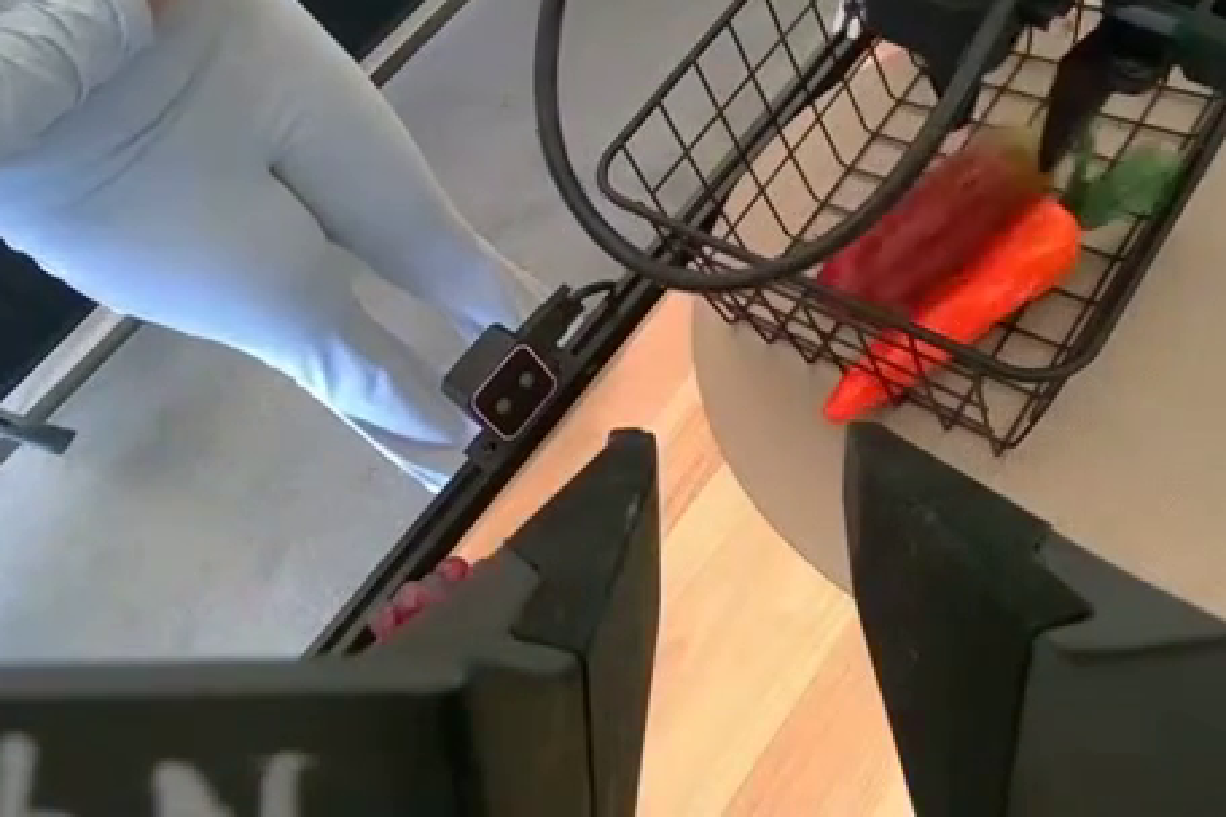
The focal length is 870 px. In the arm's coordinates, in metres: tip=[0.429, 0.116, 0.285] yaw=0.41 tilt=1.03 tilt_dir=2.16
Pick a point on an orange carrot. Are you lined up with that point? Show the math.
Orange carrot: at (1028, 262)
Where the gripper would land if it went straight down: (912, 816)
Error right in the image ≈ 0.091 m
Error up in the image ≈ 0.217 m
Image right, in the arm's axes = (cos(yaw), sin(yaw)) = (cos(0.41), sin(0.41)) = (0.917, 0.399)
Image up, in the arm's axes = (-sin(yaw), cos(yaw)) = (-0.399, 0.917)
Move = error right × image right + error up × image up = 0.091 × (0.917, 0.399) + 0.217 × (-0.399, 0.917) = (-0.003, 0.235) m
New position = tip + move = (0.429, 0.116) + (-0.003, 0.235) = (0.426, 0.351) m
Length of the move = √((-0.003)² + 0.235²) = 0.235 m
Lined up (within 0.02 m)? 0.235 ≥ 0.02, so no
